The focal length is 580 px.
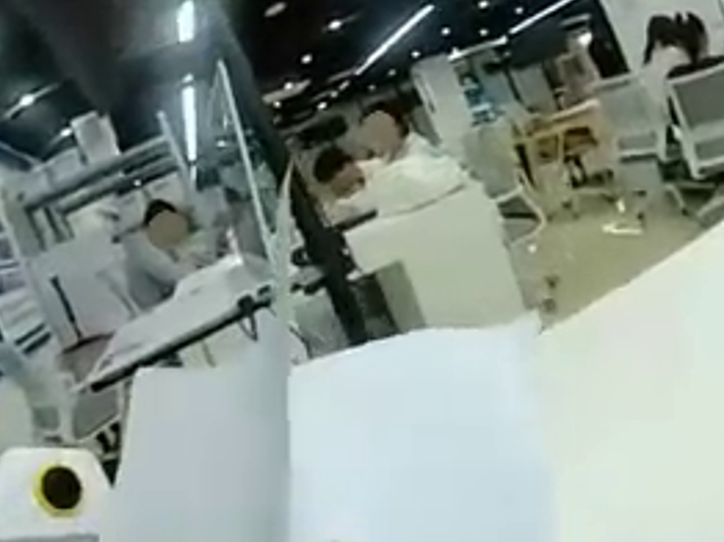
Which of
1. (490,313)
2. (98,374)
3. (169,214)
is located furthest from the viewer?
(169,214)

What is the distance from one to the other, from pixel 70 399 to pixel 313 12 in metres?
3.803

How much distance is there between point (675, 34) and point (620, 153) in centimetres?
124.9

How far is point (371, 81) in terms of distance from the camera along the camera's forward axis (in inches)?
189.99

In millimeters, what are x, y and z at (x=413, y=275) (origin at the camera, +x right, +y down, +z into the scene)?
(168, 13, 1896)

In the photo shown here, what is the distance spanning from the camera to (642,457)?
32.3 cm

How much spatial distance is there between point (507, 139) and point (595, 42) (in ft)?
10.008

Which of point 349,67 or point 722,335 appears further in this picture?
point 349,67

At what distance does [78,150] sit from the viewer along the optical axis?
4366 mm

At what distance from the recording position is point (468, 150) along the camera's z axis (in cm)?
279.3

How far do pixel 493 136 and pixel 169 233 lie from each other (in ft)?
7.178

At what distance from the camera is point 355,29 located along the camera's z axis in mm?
4886

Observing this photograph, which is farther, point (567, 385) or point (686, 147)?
point (686, 147)

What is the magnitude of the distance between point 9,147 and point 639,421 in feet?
17.601

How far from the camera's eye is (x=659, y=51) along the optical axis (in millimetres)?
2656

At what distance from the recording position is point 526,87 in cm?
486.1

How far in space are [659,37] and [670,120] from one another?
0.452m

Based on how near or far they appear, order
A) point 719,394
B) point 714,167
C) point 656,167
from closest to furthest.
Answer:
1. point 719,394
2. point 714,167
3. point 656,167

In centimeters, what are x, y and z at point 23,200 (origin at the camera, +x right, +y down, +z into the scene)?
(-282.7, -63.0, 428.1)

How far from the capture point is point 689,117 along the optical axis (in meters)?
2.428

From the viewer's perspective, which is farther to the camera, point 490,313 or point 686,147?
point 686,147

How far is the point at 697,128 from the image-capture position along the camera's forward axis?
7.974ft

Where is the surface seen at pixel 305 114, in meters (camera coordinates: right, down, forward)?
(-0.450, -1.305, 4.714)
